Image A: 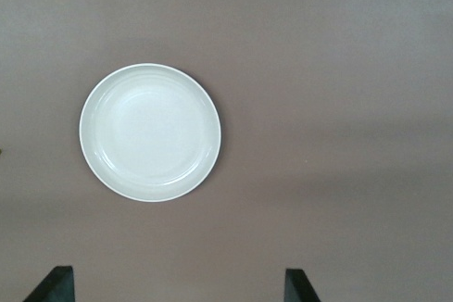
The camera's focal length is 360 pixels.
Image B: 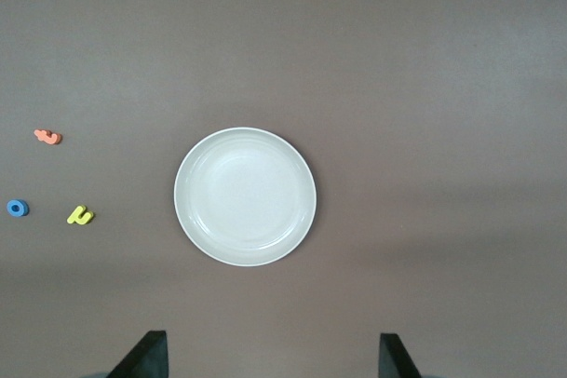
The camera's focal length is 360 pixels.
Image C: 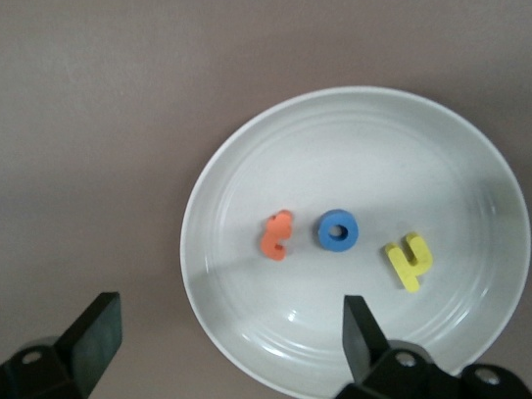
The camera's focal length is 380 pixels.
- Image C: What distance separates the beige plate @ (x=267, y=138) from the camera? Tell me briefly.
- Somewhere near 218 millimetres.
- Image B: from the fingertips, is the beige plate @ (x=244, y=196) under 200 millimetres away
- no
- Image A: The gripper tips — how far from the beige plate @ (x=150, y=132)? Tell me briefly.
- Around 371 millimetres to the beige plate @ (x=150, y=132).
